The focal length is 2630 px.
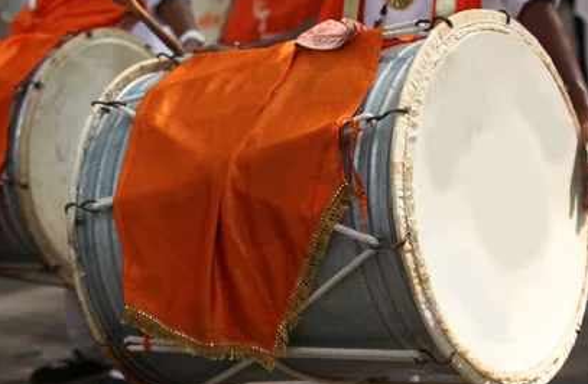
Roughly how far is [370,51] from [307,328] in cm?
53

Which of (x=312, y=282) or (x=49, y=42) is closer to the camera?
(x=312, y=282)

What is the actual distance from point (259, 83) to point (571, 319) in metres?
0.86

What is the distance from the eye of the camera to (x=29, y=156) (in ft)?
24.3

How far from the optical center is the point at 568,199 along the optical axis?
217 inches

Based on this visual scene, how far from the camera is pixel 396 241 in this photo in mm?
4519

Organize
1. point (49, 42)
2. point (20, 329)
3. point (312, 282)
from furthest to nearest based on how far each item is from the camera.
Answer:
point (20, 329)
point (49, 42)
point (312, 282)

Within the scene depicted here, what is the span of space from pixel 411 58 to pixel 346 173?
10.2 inches

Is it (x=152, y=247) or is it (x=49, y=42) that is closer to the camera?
(x=152, y=247)

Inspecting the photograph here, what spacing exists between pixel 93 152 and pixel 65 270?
1804 millimetres

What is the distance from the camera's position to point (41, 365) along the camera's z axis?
28.8 feet

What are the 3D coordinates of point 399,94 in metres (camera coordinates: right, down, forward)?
(0.19, -0.17, 4.64)

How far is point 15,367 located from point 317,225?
426cm

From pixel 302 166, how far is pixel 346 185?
12 cm

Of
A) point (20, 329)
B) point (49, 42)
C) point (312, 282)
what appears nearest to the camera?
point (312, 282)

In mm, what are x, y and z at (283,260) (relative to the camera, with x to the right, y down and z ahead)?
(-18, 125, 4809)

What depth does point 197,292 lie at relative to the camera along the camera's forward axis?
198 inches

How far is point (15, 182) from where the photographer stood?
738 centimetres

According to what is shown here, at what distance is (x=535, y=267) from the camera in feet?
17.3

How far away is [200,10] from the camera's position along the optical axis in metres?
11.1

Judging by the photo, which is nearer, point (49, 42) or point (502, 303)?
point (502, 303)

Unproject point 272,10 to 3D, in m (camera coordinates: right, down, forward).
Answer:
(-0.09, -0.72, 10.50)

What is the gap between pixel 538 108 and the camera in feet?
17.4
